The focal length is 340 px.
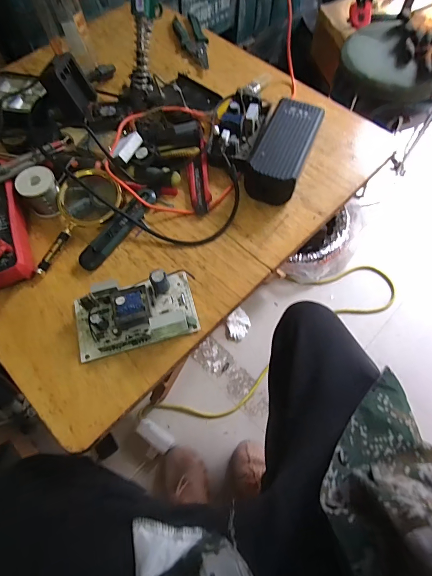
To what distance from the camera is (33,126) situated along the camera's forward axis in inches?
20.13

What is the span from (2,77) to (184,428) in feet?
2.74

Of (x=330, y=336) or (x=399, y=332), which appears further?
(x=399, y=332)

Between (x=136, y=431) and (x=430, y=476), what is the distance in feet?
2.11

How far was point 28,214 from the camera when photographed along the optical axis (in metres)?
0.50

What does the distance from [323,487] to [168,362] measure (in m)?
0.23

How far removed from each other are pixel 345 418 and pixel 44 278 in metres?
0.45

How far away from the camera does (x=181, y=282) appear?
1.472 feet

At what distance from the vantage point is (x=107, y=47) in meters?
0.67

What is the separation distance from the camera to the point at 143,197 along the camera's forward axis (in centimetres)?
49.3

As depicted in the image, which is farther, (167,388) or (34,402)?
(167,388)

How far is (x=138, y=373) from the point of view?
40.5cm

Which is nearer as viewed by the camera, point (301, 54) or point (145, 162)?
point (145, 162)

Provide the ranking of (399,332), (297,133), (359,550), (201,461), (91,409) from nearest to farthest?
1. (359,550)
2. (91,409)
3. (297,133)
4. (201,461)
5. (399,332)

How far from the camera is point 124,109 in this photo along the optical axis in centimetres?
57.5

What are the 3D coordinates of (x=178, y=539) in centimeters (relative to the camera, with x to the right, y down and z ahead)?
(-4.3, 28.5, 38.1)

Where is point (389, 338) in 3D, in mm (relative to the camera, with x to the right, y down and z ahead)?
(511, 149, 989)

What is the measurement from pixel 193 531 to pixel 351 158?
0.56 metres

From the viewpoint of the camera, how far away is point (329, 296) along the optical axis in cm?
101.5

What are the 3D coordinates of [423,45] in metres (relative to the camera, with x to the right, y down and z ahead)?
(0.498, -0.580, 0.805)

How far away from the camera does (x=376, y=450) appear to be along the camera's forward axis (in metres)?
0.43

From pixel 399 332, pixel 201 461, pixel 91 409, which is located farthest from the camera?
pixel 399 332

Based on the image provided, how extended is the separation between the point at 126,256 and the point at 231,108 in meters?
0.29
